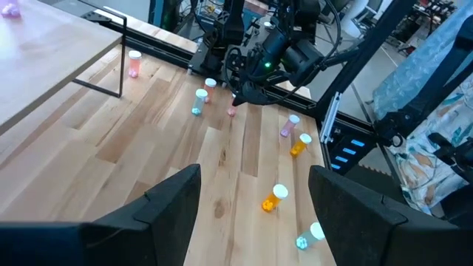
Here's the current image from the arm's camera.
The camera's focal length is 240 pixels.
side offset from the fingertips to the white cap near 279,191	Right 6 centimetres
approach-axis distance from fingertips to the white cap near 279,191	27 centimetres
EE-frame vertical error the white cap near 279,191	Down 18 centimetres
